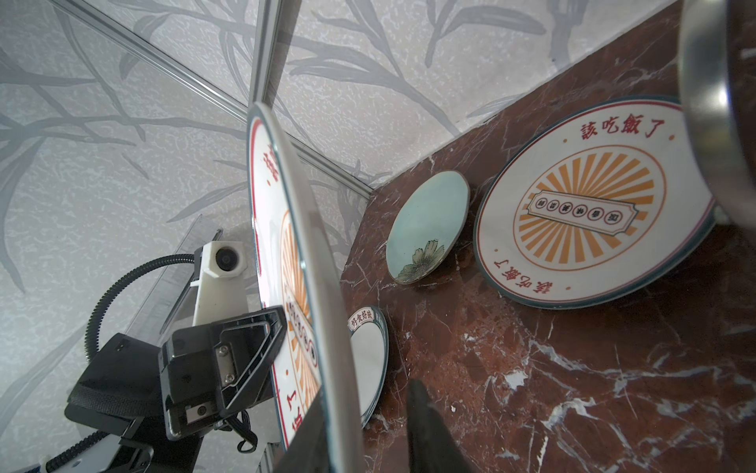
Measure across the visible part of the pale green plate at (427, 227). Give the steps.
Physical size ≈ 19.5 cm
Opposite edges: (394, 279), (461, 174)
Apparent size = sqrt((461 - 394)^2 + (279 - 174)^2) = 125 px
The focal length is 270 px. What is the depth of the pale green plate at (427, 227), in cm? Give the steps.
Depth = focal length * physical size / apparent size = 270 * 19.5 / 125 = 42.1 cm
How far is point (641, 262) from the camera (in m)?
0.19
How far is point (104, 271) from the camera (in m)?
0.59
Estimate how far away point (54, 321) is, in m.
0.55
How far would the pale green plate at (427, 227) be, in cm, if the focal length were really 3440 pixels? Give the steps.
Depth = focal length * physical size / apparent size = 3440 * 19.5 / 125 = 536.6 cm
